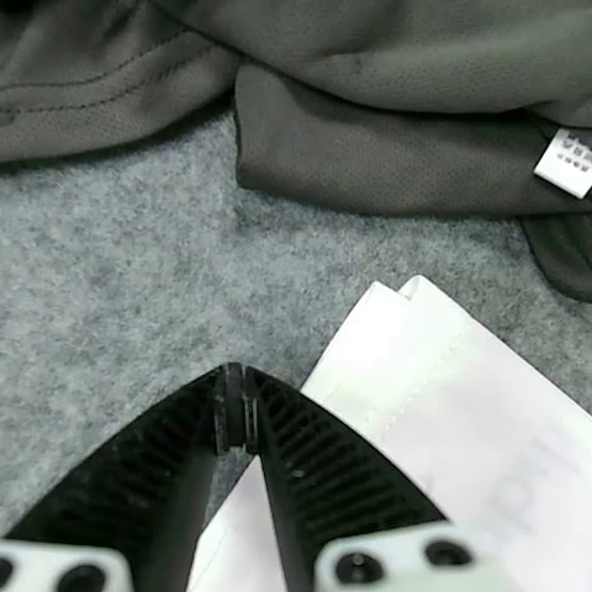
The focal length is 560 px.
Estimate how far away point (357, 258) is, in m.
0.158
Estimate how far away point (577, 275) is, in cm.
16.2
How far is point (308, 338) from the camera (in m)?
0.154
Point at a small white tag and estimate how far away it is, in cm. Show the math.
Pixel: (571, 164)
Edges: (559, 186), (584, 145)
Span in the image = sqrt((584 - 559)**2 + (186 - 145)**2) = 48 px
True span ~ 1.2 cm
Distance from the camera = focal length * true span / span in the image = 560 * 1.2 / 48 = 14.0 cm
